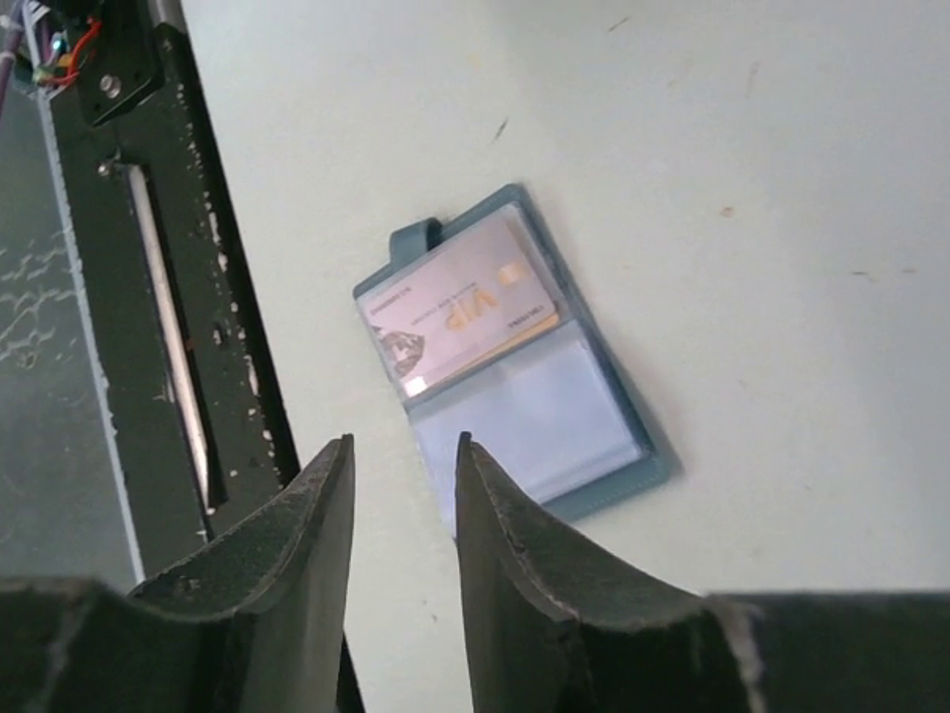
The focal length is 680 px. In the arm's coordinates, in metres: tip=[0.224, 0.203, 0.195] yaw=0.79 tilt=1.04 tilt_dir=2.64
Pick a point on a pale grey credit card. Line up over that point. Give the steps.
Pale grey credit card: at (466, 306)
Where the gripper would land: (568, 446)
Offset right in the image ≈ -0.049 m
Offset up in the image ≈ 0.067 m
Image right, in the arm's axes = (cos(yaw), sin(yaw)) = (cos(0.79), sin(0.79)) = (0.704, 0.710)
Image up, in the arm's axes = (-sin(yaw), cos(yaw)) = (-0.710, 0.704)
Move = offset right × image right + offset up × image up = -0.049 × (0.704, 0.710) + 0.067 × (-0.710, 0.704) = (-0.082, 0.012) m
New position = tip + move = (0.224, 0.203) + (-0.082, 0.012) = (0.142, 0.215) m
Length of the move = √((-0.082)² + 0.012²) = 0.083 m
Lined up before moving (within 0.02 m)? 0.083 ≥ 0.02, so no
